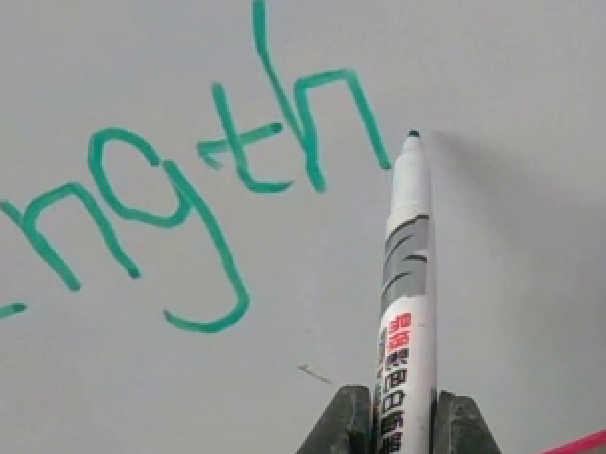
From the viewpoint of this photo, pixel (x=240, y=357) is 24.0 cm away.
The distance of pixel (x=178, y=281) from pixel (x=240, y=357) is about 2.9 cm.
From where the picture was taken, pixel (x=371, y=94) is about 20.7 cm away.
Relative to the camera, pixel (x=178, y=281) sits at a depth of 22.7 cm.
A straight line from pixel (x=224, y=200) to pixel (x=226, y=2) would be 4.7 cm long.
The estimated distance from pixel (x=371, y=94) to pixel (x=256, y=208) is 4.0 cm.
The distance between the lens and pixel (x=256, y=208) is 21.9 cm.
